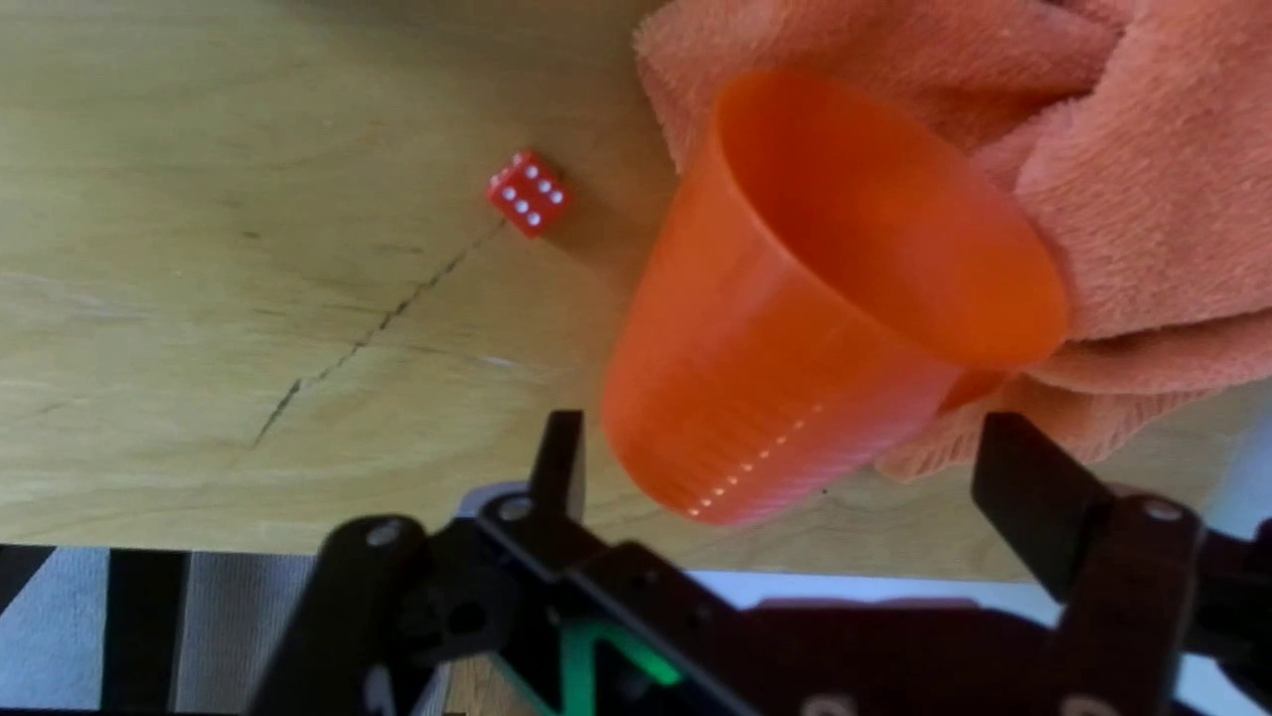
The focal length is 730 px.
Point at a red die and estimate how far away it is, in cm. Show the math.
Pixel: (530, 194)
Opposite edges: (504, 167), (558, 221)
Size in pixels = sqrt((558 - 504)**2 + (221 - 167)**2) = 76 px
Real size ~ 1.7 cm
Distance from the camera = focal length * real size / size in pixels = 730 * 1.7 / 76 = 16.3 cm
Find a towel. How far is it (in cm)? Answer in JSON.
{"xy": [1163, 190], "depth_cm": 13.7}
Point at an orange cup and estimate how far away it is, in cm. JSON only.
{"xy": [754, 337], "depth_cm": 12.3}
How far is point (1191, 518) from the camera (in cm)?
11.4
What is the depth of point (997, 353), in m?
0.128
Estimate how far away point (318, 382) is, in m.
0.190
